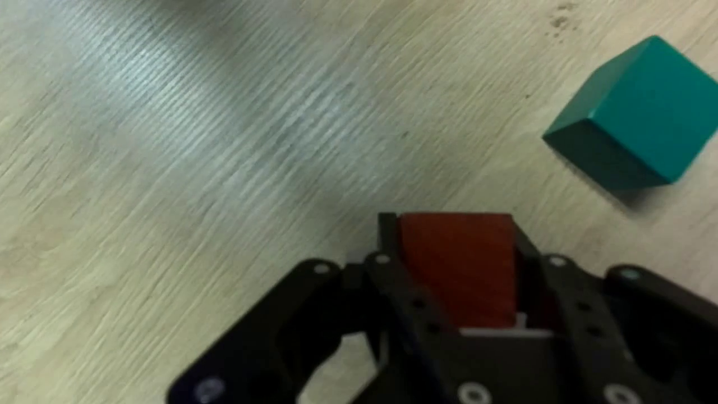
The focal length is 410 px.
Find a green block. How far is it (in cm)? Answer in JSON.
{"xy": [656, 118], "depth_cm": 18.7}
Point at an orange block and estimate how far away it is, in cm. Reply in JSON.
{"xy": [459, 269], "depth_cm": 14.1}
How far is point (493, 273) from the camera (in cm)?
13.9
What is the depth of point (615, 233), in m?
0.23
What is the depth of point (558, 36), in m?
0.24
